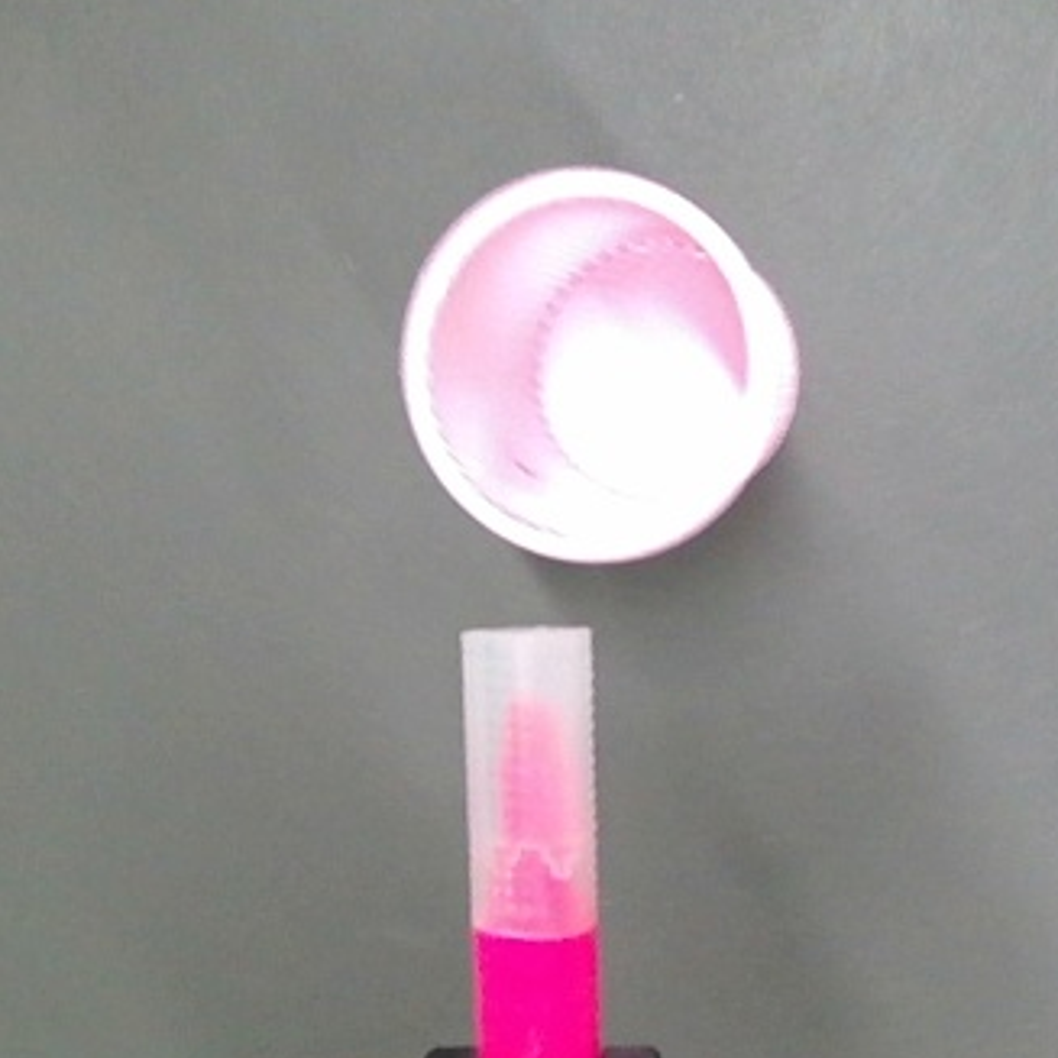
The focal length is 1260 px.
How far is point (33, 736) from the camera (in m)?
0.473
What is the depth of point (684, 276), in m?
0.374
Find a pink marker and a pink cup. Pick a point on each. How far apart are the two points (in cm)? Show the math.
Pink marker: at (525, 674), depth ≈ 15.1 cm
Pink cup: at (596, 351), depth ≈ 38.8 cm
Gap in the image plane ≈ 10.6 cm
Depth gap = 38.8 − 15.1 = 23.7 cm
Straight-line distance = √(gap in the image plane² + depth gap²) = √(10.6² + 23.7²) = 26.0 cm
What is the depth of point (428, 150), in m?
0.389
